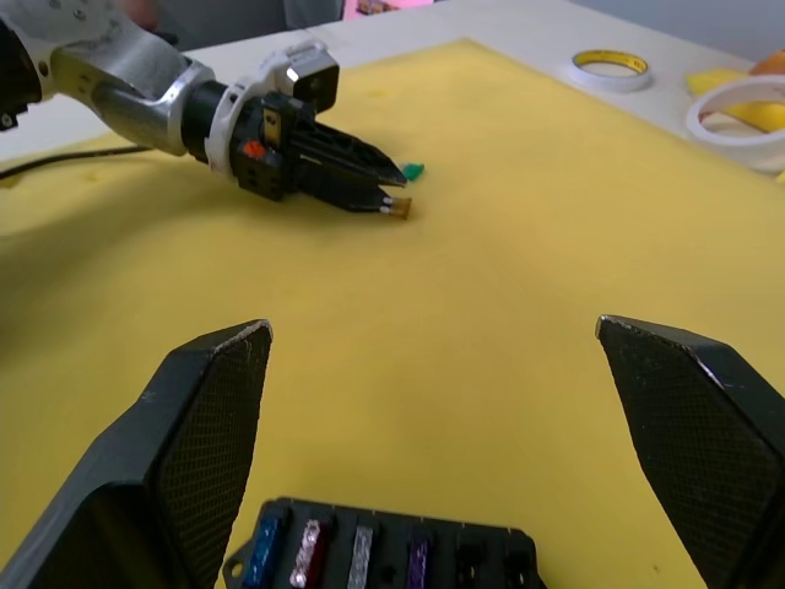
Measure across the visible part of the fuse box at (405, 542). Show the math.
True size ≈ 9.6 cm
Endpoints: (245, 542), (534, 542)
Size in pixels = 534 − 245 = 289 px
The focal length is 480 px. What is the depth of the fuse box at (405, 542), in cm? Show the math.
Distance = focal length × true size / size in pixels = 480 × 9.6 / 289 = 15.9 cm
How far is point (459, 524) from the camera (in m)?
0.163
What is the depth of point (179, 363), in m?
0.072
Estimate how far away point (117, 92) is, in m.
0.286
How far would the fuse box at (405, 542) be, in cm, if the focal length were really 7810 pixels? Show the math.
Distance = focal length × true size / size in pixels = 7810 × 9.6 / 289 = 259.4 cm
